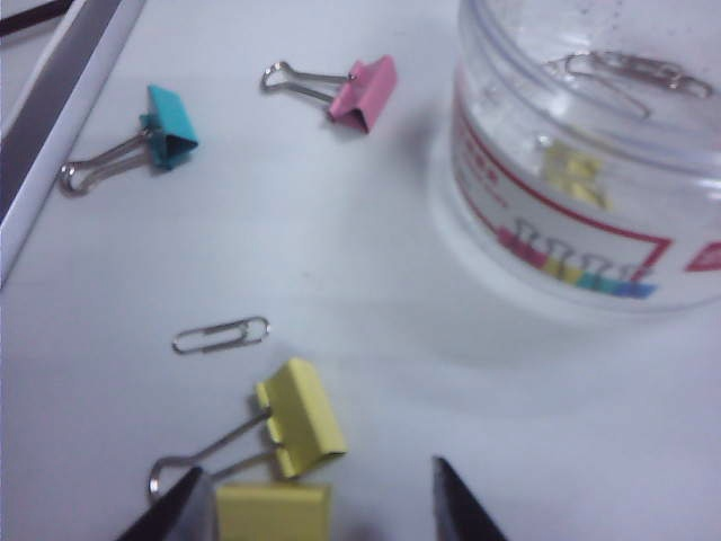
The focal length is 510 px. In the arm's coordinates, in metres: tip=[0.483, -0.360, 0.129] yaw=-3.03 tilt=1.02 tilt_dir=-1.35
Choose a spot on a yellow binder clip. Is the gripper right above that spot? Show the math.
Yellow binder clip: pixel (296, 411)
Spot straight below the gripper: (356, 496)
Gap right in the picture ≈ -0.013 m
Gap up in the picture ≈ 0.018 m
Picture right, in the arm's axes = (cos(yaw), sin(yaw)) = (cos(-3.03), sin(-3.03)) = (-0.994, -0.111)
Picture up, in the arm's axes = (-sin(yaw), cos(yaw)) = (0.111, -0.994)
Move = gap right × picture right + gap up × picture up = -0.013 × (-0.994, -0.111) + 0.018 × (0.111, -0.994) = (0.015, -0.016) m
New position = tip + move = (0.483, -0.360) + (0.015, -0.016) = (0.498, -0.376) m
Distance to move = √(0.015² + (-0.016)²) = 0.022 m
Lined up (within 0.02 m)? 0.022 ≥ 0.02, so no
